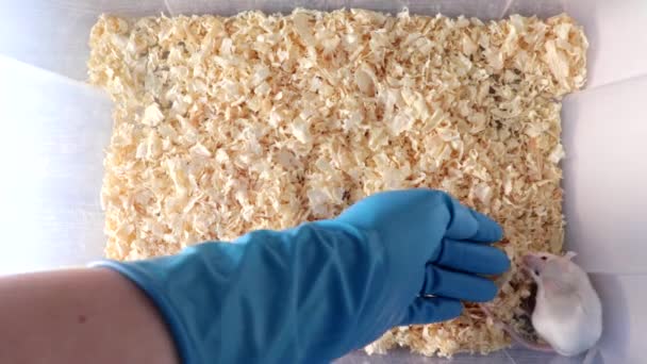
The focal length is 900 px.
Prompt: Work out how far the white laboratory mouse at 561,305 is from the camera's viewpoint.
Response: about 28.5in

